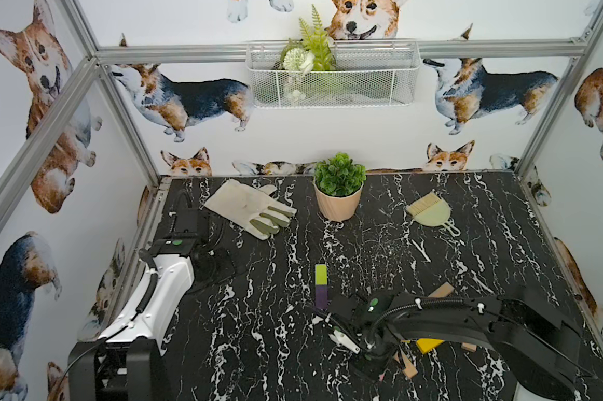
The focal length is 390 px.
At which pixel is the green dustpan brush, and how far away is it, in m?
(433, 211), 1.145 m
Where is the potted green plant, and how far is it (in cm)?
(339, 182), 103.6 cm
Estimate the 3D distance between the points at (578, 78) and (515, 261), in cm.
49.8
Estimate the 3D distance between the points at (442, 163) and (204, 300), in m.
0.84
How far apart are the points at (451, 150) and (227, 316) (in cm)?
82.7
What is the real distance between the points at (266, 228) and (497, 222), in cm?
66.8
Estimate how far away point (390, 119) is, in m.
1.12
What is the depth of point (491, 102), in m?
1.09
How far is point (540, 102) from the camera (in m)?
1.09
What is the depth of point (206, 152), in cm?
120.1
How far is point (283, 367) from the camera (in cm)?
86.2
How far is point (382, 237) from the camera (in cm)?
109.0
